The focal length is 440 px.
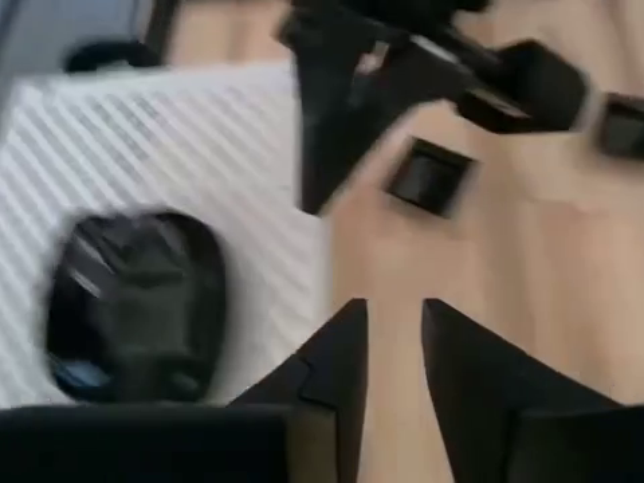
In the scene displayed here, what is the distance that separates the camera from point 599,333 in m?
0.30

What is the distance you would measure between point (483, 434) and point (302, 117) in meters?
0.14

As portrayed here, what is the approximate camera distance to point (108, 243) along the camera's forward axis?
216 mm

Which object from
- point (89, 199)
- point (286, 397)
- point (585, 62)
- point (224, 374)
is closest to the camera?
point (286, 397)

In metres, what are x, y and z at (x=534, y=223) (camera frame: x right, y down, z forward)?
(0.175, -0.015, 0.344)

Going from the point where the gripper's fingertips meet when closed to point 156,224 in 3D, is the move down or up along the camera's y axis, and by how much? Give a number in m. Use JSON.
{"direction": "up", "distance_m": 0.028}

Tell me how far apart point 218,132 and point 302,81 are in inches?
4.27

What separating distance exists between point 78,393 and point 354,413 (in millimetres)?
159

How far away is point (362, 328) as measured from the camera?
0.09 m

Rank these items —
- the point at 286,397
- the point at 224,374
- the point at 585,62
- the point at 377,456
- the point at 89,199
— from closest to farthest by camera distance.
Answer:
the point at 286,397 < the point at 224,374 < the point at 89,199 < the point at 377,456 < the point at 585,62

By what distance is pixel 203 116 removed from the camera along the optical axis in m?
0.27

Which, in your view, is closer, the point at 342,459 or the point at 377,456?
the point at 342,459

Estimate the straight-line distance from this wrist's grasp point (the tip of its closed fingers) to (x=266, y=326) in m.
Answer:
0.11

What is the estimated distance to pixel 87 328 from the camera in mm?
199

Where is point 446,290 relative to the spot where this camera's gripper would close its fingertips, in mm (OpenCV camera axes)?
(79, 19, 229)

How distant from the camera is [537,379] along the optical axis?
6.3 cm

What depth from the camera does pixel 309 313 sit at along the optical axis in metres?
0.21

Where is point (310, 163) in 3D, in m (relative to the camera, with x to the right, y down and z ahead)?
(-0.004, -0.031, 0.172)

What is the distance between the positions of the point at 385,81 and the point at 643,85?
354mm

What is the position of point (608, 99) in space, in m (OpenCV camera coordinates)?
(0.253, -0.125, 0.363)

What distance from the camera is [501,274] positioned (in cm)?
33.3

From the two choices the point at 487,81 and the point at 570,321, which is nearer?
the point at 487,81

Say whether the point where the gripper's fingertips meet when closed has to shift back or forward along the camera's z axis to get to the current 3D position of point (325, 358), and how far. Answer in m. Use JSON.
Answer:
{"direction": "back", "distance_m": 0.035}

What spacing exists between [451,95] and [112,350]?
0.18 m

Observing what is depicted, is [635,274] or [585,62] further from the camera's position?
[585,62]

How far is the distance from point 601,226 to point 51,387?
0.38 meters

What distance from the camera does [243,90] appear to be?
0.895ft
